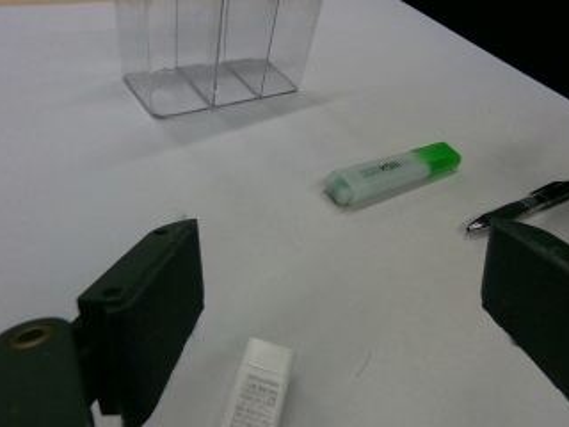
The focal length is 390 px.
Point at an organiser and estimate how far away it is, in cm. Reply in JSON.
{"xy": [214, 52], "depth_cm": 24.6}
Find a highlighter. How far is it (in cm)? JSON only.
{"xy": [358, 182], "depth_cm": 24.2}
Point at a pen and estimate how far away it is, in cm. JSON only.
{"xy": [555, 193], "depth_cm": 30.4}
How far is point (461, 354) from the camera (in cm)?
19.4
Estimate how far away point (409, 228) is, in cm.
24.7
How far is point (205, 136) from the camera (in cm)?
25.8
